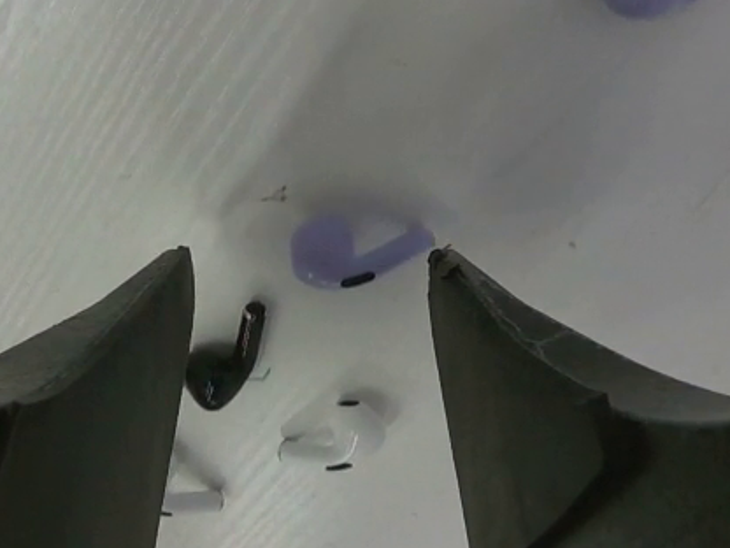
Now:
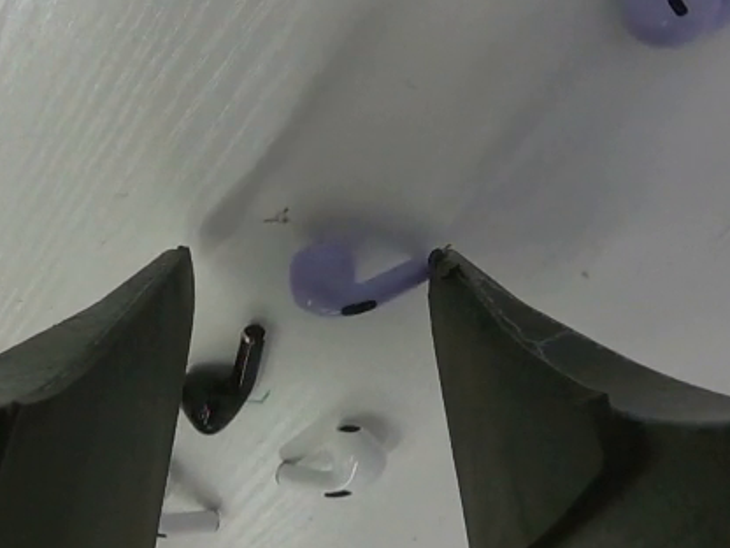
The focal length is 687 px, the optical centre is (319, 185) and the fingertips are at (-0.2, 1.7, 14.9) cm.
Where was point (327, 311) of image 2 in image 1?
[327, 284]
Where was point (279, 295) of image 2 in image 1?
[280, 269]
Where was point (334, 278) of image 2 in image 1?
[333, 252]
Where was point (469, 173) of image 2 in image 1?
[461, 146]
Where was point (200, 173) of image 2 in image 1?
[201, 152]
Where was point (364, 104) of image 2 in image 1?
[359, 82]
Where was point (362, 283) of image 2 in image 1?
[360, 257]
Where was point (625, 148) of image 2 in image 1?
[607, 118]
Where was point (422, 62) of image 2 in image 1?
[415, 41]
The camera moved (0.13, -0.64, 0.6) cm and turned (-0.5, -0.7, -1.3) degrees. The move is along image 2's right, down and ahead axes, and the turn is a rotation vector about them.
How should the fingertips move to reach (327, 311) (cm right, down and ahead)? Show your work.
Match in image 1: (327, 284)
Lens distortion: small
Corrected for the turn = (327, 284) rotated by (0.5, 0.7, 1.3) degrees = (333, 278)
Parallax in y = 278 - 311 = -33 px
Pixels from centre = 278 - 185 = 93 px
Depth = (focal length * move down - pixels from centre * move ahead) / parallax = (687 * (-0.64) - 93 * 0.6) / (-33) = (-439.68 - 55.8) / (-33) = -495.48 / (-33) = 15.0 cm
Right of the camera = (x - centre x) * depth / focal length = (327 - 319) * 15.0 / 687 = 0.2 cm
Down from the camera = (y - centre y) * depth / focal length = (311 - 185) * 15.0 / 687 = 2.8 cm
Offset = (right, down, depth) - fingertips = (0.2, 2.8, 15.0) - (-0.2, 1.7, 14.9) = (0.4, 1.1, 0.1) cm
Between the fingers? yes
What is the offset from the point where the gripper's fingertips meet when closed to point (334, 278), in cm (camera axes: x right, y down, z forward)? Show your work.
Match in image 1: (333, 252)
Lens distortion: small
Corrected for the turn = (333, 252) rotated by (0.5, 0.7, 1.3) degrees = (340, 246)
Parallax in y = 246 - 278 = -32 px
Pixels from centre = 246 - 185 = 61 px
Depth = (focal length * move down - pixels from centre * move ahead) / parallax = (687 * (-0.64) - 61 * 0.6) / (-32) = (-439.68 - 36.6) / (-32) = -476.28 / (-32) = 14.9 cm
Right of the camera = (x - centre x) * depth / focal length = (334 - 319) * 14.9 / 687 = 0.3 cm
Down from the camera = (y - centre y) * depth / focal length = (278 - 185) * 14.9 / 687 = 2.0 cm
Offset = (right, down, depth) - fingertips = (0.3, 2.0, 14.9) - (-0.2, 1.7, 14.9) = (0.5, 0.3, 0.0) cm
Between the fingers? yes
